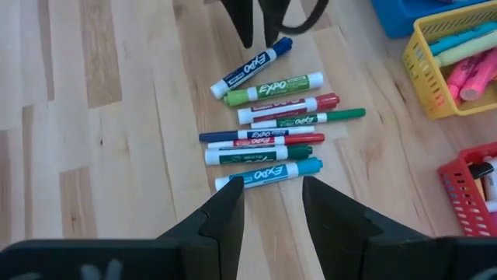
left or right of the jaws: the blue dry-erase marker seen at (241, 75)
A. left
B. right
A
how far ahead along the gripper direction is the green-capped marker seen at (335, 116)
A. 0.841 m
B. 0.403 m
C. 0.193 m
C
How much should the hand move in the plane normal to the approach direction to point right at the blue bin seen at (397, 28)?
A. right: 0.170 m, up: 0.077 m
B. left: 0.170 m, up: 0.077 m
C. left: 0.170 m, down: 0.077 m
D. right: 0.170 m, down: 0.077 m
A
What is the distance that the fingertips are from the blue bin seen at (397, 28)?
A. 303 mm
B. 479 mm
A
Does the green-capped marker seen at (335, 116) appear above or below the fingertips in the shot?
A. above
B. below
A
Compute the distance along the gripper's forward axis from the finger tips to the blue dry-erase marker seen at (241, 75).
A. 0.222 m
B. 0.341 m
A
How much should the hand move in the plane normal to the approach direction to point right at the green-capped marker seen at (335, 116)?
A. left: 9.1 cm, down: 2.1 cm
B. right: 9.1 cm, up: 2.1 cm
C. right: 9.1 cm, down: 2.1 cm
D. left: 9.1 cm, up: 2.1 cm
C
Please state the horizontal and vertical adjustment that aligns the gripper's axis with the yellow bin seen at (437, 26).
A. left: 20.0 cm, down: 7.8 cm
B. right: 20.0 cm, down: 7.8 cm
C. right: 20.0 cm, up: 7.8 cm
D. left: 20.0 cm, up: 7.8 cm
C
